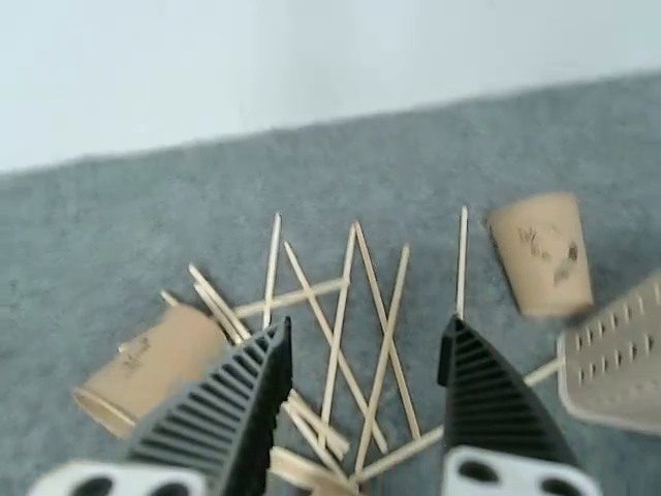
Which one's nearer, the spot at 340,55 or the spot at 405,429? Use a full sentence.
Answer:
Checking the spot at 340,55 against the spot at 405,429, the one with less depth is the spot at 405,429.
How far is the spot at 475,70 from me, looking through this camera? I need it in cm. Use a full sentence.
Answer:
The scene depth at the spot at 475,70 is 49.5 cm.
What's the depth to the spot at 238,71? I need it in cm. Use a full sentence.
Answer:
Looking through the camera, the spot at 238,71 is about 43.2 cm away.
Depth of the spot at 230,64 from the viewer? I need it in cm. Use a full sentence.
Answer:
The estimated depth of the spot at 230,64 from the camera is 42.4 cm.
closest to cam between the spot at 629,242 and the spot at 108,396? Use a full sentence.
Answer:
Of the spot at 629,242 and the spot at 108,396, the shallower in depth is the spot at 108,396.
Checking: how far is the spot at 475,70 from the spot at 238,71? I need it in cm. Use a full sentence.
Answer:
The direct distance between the spot at 475,70 and the spot at 238,71 works out to 24.8 cm.
